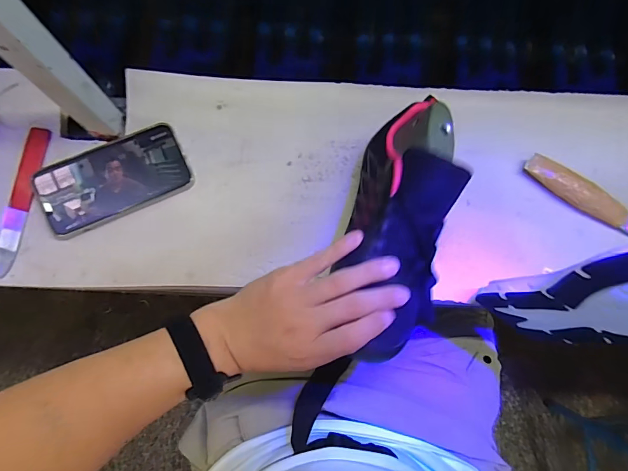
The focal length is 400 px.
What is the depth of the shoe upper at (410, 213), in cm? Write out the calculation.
Opposite edges: (436, 101), (359, 360)
True size across the view ≈ 24.9 cm
Size in the image = √((436 - 359)² + (360 - 101)²) = 270 px
Depth = focal length · true size / size in the image = 400 · 24.9 / 270 = 36.9 cm
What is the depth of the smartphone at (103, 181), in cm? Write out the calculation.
Opposite edges: (40, 207), (182, 151)
True size across the view ≈ 17.0 cm
Size in the image = √((182 - 40)² + (207 - 151)²) = 153 px
Depth = focal length · true size / size in the image = 400 · 17.0 / 153 = 44.4 cm
